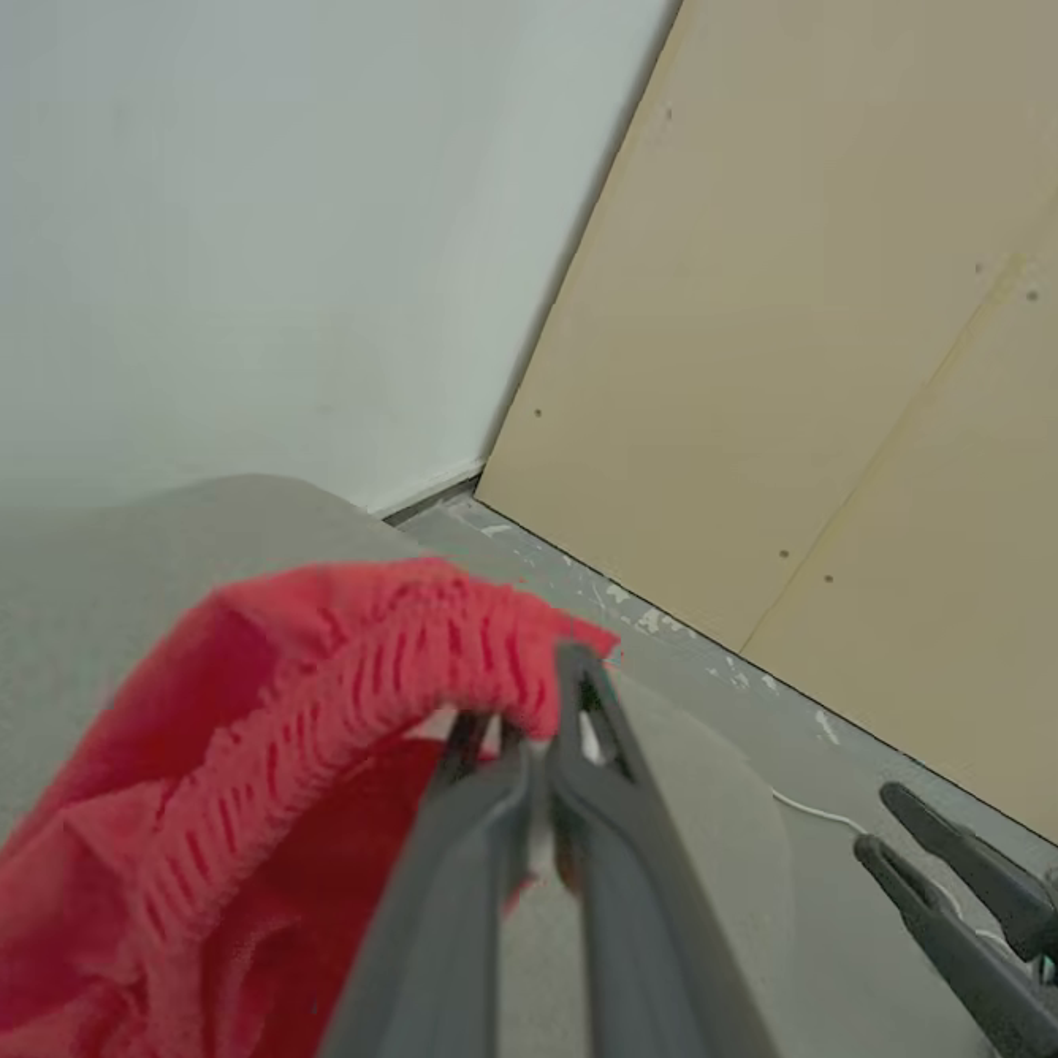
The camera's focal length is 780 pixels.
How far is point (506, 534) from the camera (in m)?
1.508
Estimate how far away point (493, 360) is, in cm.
126.9
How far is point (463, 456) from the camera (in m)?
1.404
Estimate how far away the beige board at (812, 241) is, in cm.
114.3
